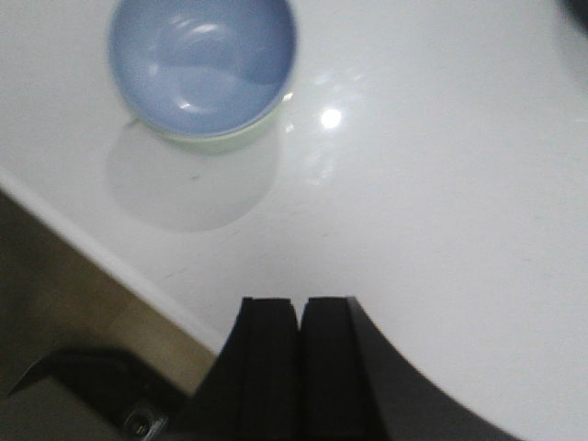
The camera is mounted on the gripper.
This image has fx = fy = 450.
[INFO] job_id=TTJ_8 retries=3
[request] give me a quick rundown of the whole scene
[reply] A blue bowl sits on a shiny white table, with its reflection showing on the surface. Dark gripper fingers come in from the bottom edge, and a brownish floor and a black object are visible past the table's edge at lower left. Part of another dark object is cut off at the top right, and the image is a bit blurry.
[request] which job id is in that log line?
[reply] TTJ_8
[request] depth from camera for the blue bowl at pixel (202,62)
I need it in mm. Roughly is fine. Answer in JSON.
[reply] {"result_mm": 397}
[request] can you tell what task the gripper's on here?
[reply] Not clear, maybe approaching the bowl
[request] For the spot at pixel (179,296) and the spot at pixel (378,365), how much farther from the camera is the first? I need it in mm. Roughly is fine. Answer in JSON.
[reply] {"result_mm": 247}
[request] please estimate depth for the spot at pixel (257,159)
I need it in mm. Roughly is fine. Answer in JSON.
[reply] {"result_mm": 376}
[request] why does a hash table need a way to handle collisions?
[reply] Because different keys can hash to the same slot.
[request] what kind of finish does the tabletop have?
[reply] smooth and glossy
[request] How far is the spot at pixel (530,401) from where the picture was taken? I need it in mm. Roughly is fine. Answer in JSON.
[reply] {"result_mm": 318}
